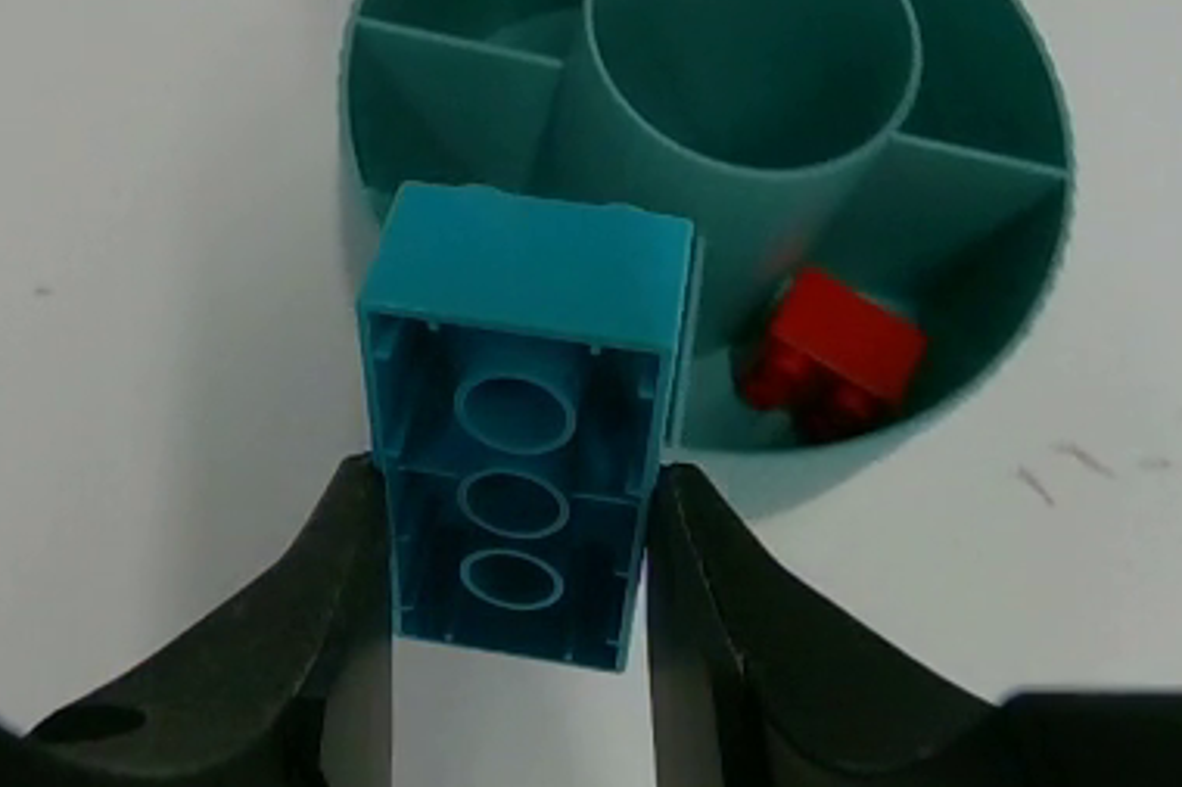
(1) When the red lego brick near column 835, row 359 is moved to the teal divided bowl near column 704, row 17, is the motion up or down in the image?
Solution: up
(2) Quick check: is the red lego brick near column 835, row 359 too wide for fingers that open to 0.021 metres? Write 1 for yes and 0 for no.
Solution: 1
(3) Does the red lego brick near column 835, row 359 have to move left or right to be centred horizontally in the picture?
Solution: left
